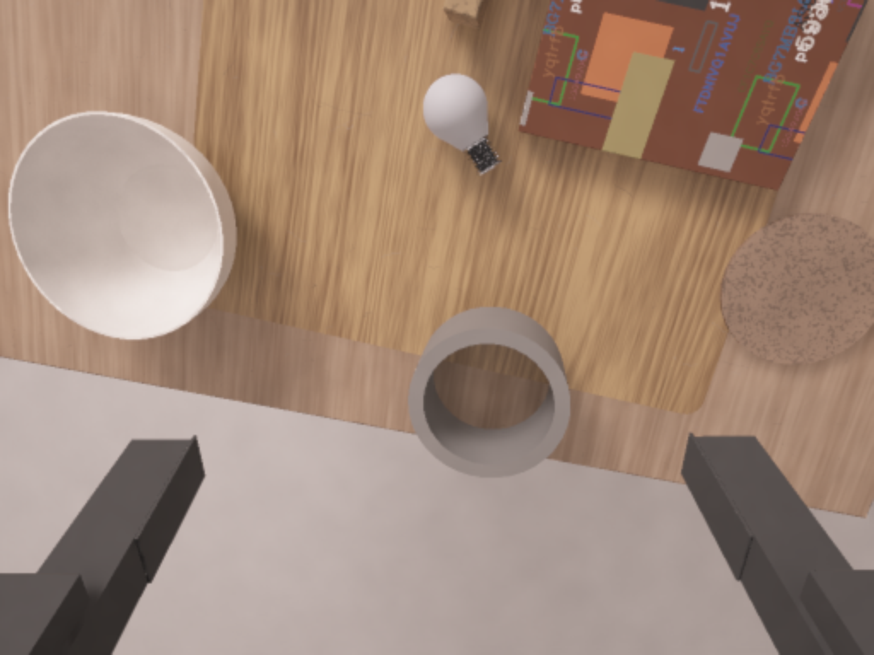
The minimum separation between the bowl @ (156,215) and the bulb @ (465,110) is 119 mm.
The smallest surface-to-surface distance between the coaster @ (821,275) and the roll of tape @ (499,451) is 99 mm.
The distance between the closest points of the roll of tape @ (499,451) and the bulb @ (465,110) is 81 mm.
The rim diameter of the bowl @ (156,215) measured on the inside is 124 mm.
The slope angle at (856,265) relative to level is 0°.
